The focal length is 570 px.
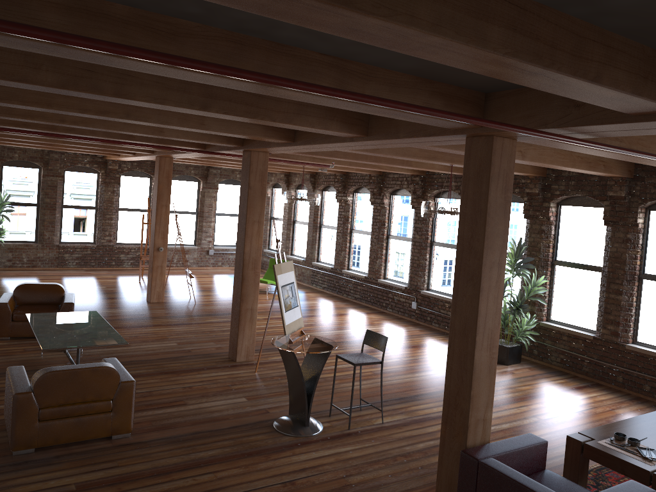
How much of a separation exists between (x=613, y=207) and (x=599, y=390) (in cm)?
269

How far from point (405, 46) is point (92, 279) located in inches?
535

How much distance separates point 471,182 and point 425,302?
298 inches

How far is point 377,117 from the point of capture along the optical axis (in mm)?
5516

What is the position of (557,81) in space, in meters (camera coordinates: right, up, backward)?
(1.09, 0.66, -2.69)

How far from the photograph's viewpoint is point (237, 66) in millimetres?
3254

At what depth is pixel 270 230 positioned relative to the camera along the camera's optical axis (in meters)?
18.2

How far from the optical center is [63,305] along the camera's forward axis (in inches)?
345

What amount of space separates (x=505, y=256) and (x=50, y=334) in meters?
5.50

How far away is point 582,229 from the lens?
9.19 m

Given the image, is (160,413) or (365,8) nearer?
(365,8)

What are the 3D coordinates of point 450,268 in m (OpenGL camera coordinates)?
(2.50, -1.00, -11.54)

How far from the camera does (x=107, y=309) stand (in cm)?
1100

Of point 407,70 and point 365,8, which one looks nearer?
point 365,8

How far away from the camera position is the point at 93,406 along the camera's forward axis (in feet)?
17.6

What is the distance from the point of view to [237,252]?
8.38 metres

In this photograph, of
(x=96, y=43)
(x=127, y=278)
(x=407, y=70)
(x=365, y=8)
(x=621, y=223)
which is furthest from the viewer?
(x=127, y=278)

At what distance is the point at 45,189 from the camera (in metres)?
15.1

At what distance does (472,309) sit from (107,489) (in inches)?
130

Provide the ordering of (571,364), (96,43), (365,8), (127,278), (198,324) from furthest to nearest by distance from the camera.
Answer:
(127,278) → (198,324) → (571,364) → (96,43) → (365,8)

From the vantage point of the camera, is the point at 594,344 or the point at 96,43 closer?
the point at 96,43

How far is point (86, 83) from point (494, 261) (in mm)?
3425

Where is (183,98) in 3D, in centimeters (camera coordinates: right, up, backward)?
(-117, 98, -458)
